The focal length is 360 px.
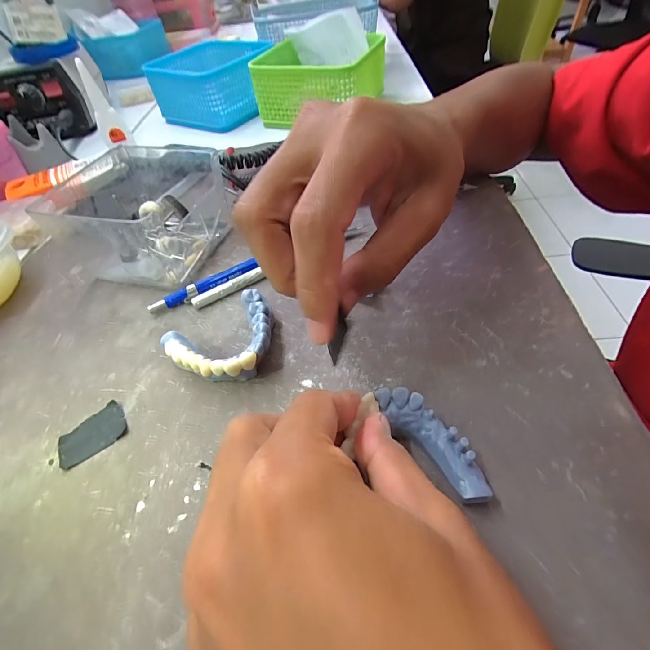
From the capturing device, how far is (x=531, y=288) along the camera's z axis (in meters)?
0.223

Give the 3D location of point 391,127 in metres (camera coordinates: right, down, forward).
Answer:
(0.024, -0.072, 0.131)

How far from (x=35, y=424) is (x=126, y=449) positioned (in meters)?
0.060

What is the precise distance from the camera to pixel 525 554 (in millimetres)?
137

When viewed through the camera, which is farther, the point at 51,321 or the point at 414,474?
the point at 51,321

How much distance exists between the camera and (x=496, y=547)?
0.139 metres

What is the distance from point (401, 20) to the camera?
0.999 m

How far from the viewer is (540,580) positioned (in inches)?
5.17

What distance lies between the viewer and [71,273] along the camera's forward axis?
281 mm

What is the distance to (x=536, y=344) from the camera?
0.196 m

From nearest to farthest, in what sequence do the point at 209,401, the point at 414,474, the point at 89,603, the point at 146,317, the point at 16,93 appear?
the point at 414,474, the point at 89,603, the point at 209,401, the point at 146,317, the point at 16,93

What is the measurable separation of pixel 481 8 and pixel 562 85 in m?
1.063

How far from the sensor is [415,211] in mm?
155

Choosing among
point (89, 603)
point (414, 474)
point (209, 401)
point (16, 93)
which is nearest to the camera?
point (414, 474)

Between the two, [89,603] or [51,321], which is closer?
[89,603]

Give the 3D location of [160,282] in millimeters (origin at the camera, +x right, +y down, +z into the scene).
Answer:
(-115, -30, 251)

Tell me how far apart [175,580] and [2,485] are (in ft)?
0.342

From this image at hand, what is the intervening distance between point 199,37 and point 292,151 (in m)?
0.800

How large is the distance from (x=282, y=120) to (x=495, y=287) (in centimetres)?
33.1

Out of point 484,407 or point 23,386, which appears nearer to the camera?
point 484,407

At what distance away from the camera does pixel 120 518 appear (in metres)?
0.160

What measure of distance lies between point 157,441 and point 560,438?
192mm

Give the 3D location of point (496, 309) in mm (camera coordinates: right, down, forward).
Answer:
(103, -10, 216)
